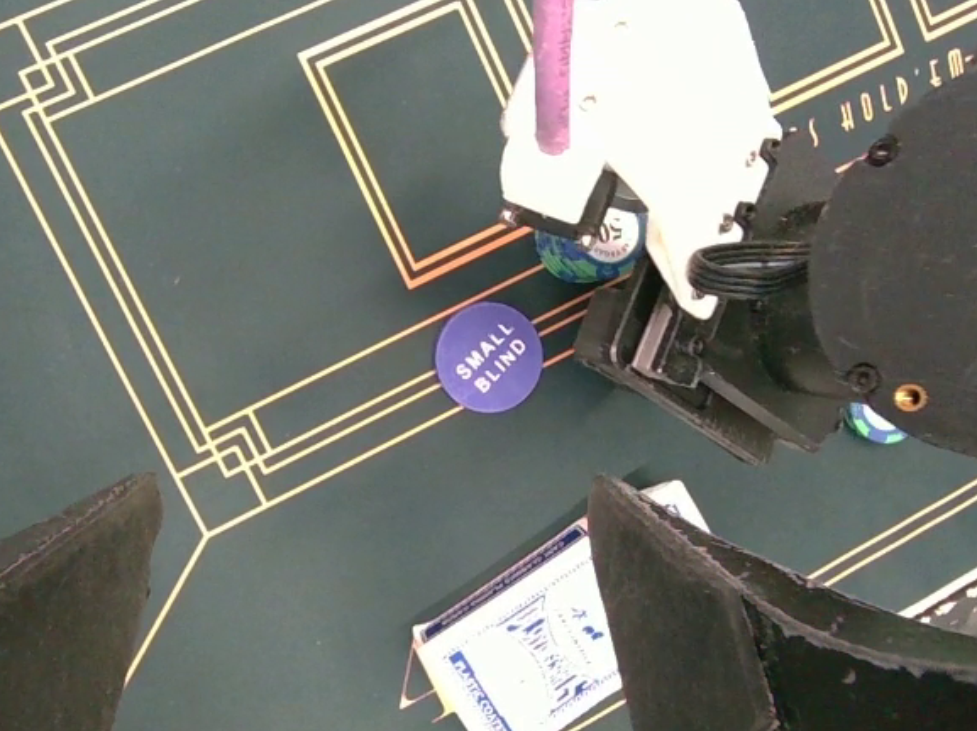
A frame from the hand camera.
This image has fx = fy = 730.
**Does the TCP fall short of the teal poker chip at column 598, row 268 after 200 millimeters along its heading? Answer yes or no.**
No

**hmm, the teal poker chip at column 598, row 268... left of my hand or right?**
Right

